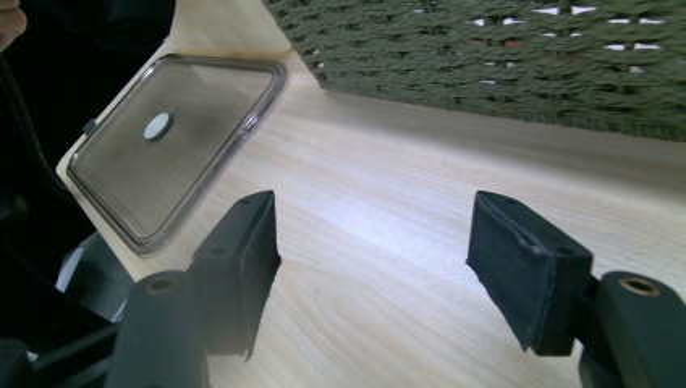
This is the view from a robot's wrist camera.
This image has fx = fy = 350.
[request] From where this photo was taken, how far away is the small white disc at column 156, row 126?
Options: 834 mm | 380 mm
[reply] 380 mm
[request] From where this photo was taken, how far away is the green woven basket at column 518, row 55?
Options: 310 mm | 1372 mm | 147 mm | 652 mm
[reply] 147 mm
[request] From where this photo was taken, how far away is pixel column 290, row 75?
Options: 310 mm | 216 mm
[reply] 310 mm
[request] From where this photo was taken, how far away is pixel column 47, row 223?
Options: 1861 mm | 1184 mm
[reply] 1184 mm
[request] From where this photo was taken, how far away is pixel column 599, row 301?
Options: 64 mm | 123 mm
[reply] 64 mm
